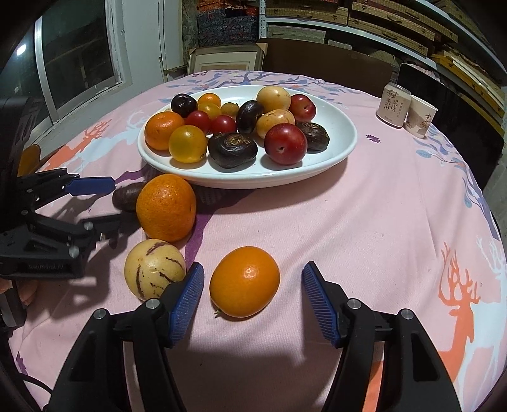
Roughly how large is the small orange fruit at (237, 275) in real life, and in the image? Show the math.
Actual span ≈ 3.5 cm
Edges: (221, 259), (267, 305)
Span in pixels = √((267 − 221)² + (305 − 259)²) = 65 px
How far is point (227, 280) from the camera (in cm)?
9.4
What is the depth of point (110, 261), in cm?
12.2
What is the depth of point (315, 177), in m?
0.18
